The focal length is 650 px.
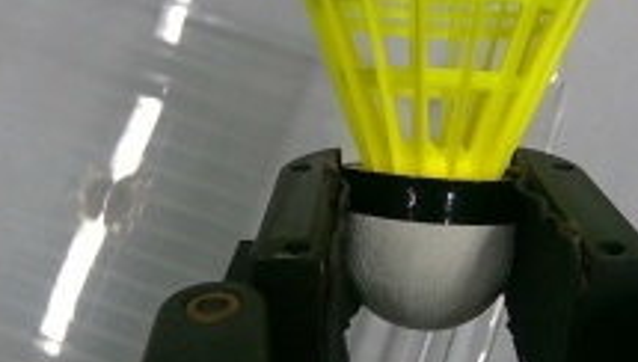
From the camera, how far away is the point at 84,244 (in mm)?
241

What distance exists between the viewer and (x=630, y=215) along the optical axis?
232 mm

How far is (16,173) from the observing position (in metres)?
0.244

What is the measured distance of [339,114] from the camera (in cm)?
24.0

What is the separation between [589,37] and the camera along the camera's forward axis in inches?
9.34

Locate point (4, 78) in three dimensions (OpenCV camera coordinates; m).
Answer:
(-0.116, -0.038, 0.246)

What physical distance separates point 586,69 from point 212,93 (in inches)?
5.53

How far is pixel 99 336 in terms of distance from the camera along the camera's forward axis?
23.8cm

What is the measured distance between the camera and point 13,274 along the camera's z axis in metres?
0.241

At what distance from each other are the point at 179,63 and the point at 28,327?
110 millimetres

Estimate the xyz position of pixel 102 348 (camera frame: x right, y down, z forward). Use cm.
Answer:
(-7.8, 6.1, 23.8)

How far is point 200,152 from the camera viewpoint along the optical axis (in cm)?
24.1

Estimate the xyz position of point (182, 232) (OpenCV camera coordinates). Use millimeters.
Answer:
(-49, 19, 239)

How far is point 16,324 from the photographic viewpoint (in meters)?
0.240

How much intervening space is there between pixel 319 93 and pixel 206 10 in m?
0.053

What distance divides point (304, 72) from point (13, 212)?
11.8 centimetres
